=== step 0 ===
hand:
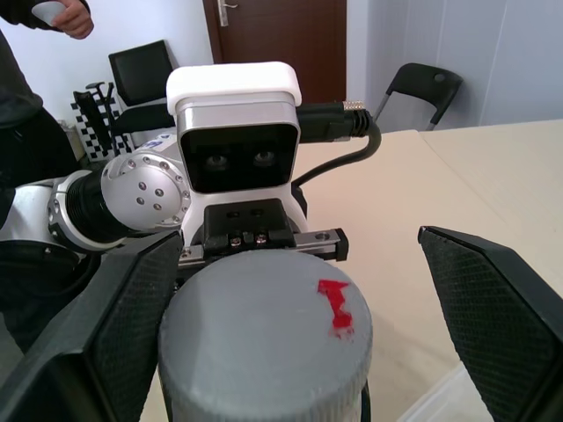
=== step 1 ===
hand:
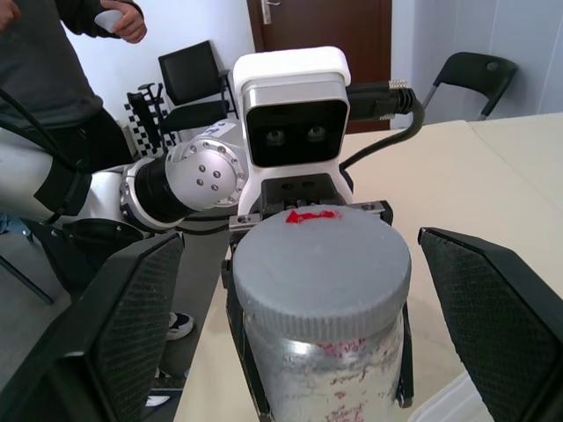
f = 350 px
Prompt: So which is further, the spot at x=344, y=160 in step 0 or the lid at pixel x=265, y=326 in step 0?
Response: The spot at x=344, y=160 in step 0

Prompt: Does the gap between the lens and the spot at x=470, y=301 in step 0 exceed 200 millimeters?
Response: No

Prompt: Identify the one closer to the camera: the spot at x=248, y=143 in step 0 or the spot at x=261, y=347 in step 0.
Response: The spot at x=261, y=347 in step 0

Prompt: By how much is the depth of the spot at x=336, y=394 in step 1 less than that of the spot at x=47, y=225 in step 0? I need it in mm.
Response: 173 millimeters

